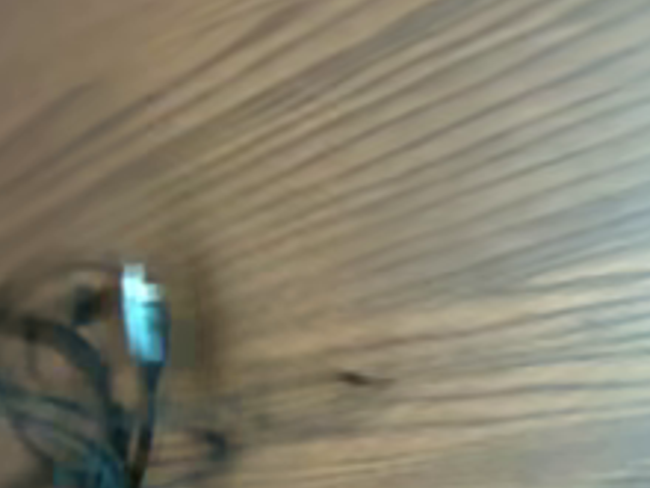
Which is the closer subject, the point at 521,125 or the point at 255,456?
the point at 521,125

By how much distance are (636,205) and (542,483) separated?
0.337 feet

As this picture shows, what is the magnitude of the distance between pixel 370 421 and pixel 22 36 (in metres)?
0.220

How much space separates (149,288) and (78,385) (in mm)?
57

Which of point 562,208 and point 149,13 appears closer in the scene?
point 562,208

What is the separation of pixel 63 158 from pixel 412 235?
6.35 inches

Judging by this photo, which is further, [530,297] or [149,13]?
[149,13]

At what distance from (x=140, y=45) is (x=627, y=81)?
0.198 m

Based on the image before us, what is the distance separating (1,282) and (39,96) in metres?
0.083

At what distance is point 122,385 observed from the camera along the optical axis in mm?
418

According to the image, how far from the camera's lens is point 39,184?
1.419 feet

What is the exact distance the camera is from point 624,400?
310 mm

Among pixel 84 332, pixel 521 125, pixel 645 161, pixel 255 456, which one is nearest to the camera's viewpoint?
pixel 645 161

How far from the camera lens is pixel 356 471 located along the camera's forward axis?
0.365 meters

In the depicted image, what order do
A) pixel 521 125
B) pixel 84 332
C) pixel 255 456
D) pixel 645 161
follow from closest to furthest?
1. pixel 645 161
2. pixel 521 125
3. pixel 255 456
4. pixel 84 332

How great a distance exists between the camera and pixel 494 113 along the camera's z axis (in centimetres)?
32.7

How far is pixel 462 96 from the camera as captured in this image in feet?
1.090

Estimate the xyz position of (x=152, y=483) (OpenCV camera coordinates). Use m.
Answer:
(-0.067, 0.098, 0.414)

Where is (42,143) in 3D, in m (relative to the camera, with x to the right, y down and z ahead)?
(-0.114, -0.042, 0.430)

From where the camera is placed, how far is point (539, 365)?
12.80 inches

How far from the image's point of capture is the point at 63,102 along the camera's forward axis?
42.3 cm

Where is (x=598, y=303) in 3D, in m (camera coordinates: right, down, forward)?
(0.092, 0.020, 0.313)

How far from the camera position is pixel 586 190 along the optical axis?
31.2 centimetres
